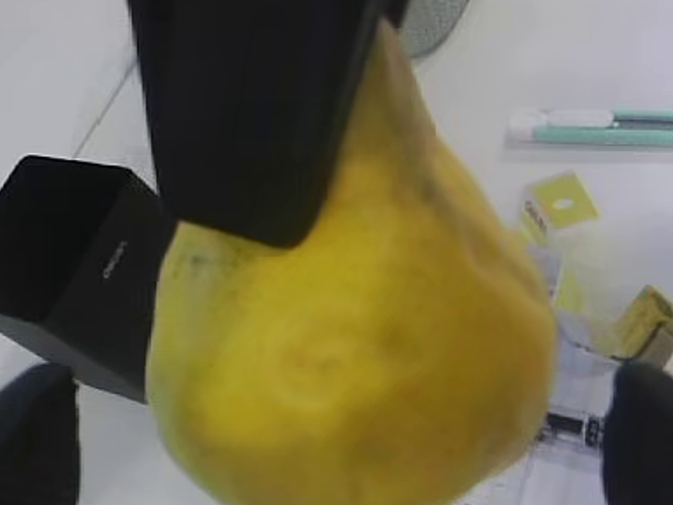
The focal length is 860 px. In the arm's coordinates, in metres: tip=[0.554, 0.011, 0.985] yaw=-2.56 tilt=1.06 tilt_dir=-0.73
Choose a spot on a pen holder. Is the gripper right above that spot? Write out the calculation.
Pen holder: at (62, 271)
Where the gripper would land: (340, 425)
Error right in the image ≈ -0.175 m
Error up in the image ≈ 0.136 m
Image right, in the arm's axes = (cos(yaw), sin(yaw)) = (cos(-2.56), sin(-2.56)) = (-0.836, -0.549)
Image up, in the arm's axes = (-sin(yaw), cos(yaw)) = (0.549, -0.836)
Move = error right · image right + error up · image up = -0.175 · (-0.836, -0.549) + 0.136 · (0.549, -0.836) = (0.221, -0.018) m
New position = tip + move = (0.554, 0.011) + (0.221, -0.018) = (0.775, -0.007) m
Distance to move = √(0.221² + (-0.018)²) = 0.222 m
Lined up (within 0.02 m)? 0.222 ≥ 0.02, so no
